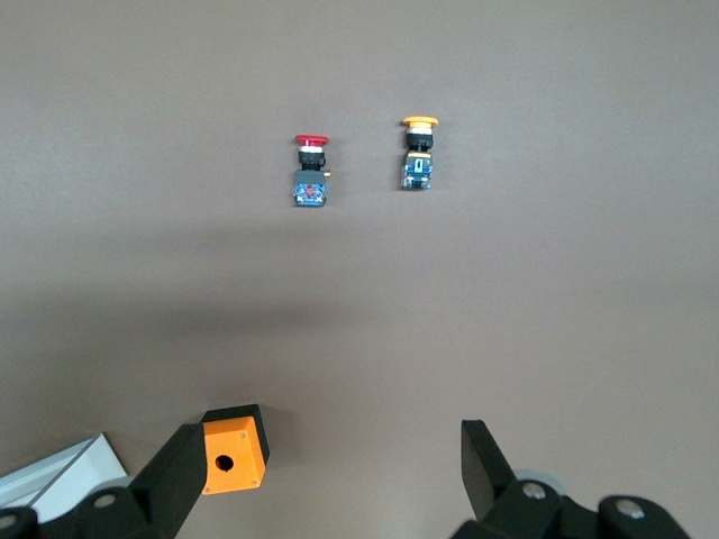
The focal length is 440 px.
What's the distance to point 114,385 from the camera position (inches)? roughly 22.0 inches
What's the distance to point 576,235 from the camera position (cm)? roughly 52.2 centimeters
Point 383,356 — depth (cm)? roughly 55.2 centimeters
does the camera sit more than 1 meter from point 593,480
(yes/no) no
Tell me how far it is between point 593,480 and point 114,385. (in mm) roughly 654 millimeters
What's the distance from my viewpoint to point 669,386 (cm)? roughly 56.1 centimeters
